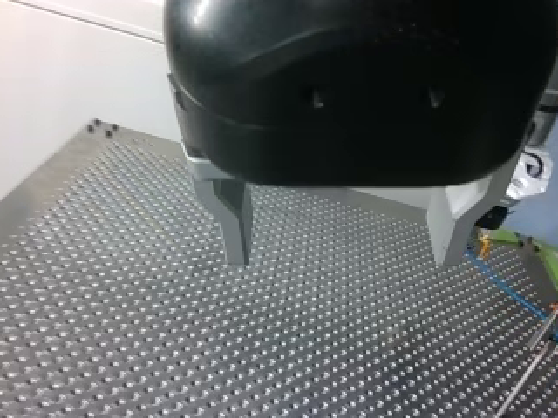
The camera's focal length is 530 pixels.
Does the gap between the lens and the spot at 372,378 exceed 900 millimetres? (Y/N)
N
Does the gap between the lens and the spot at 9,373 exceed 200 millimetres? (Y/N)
Y
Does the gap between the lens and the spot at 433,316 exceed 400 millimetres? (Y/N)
Y
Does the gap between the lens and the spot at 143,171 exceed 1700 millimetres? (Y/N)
N
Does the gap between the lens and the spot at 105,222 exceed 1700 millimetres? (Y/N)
N
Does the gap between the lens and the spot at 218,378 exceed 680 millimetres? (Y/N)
N
